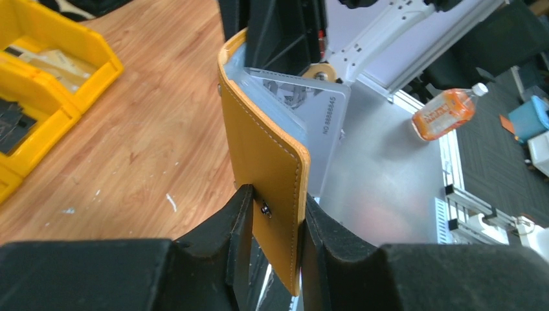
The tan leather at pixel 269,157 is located 38 mm from the end effector's fingertips.
